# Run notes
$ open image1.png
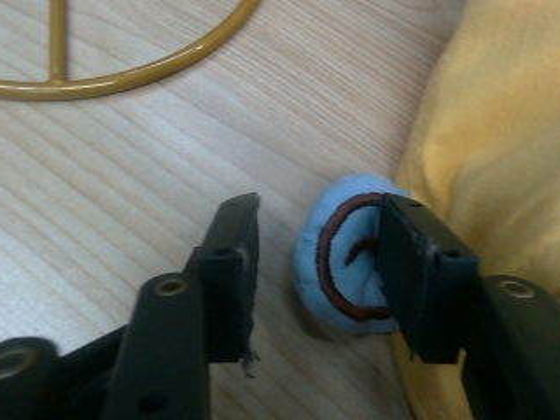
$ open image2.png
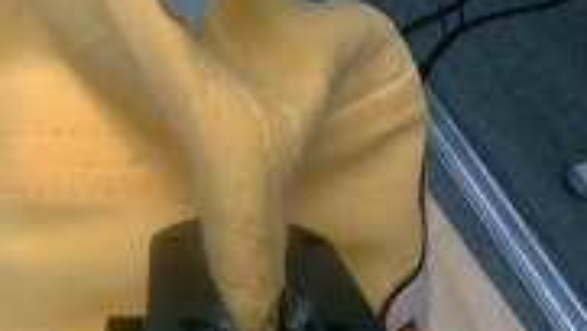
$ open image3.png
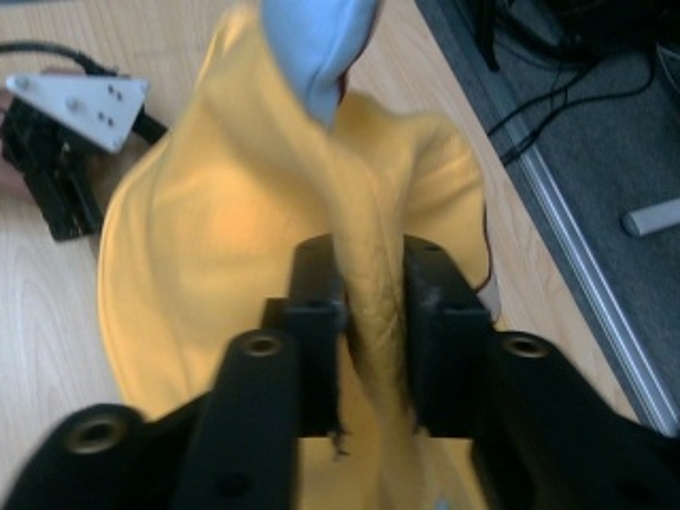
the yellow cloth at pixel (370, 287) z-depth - 8.9 centimeters.
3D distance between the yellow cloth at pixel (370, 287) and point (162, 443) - 4.6 centimeters.
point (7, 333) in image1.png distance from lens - 9.6 centimeters.
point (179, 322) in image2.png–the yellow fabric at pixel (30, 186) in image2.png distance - 6.2 centimeters.
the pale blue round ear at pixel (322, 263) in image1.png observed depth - 8.8 centimeters.
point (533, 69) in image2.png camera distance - 165.4 centimeters.
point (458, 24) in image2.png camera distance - 165.7 centimeters.
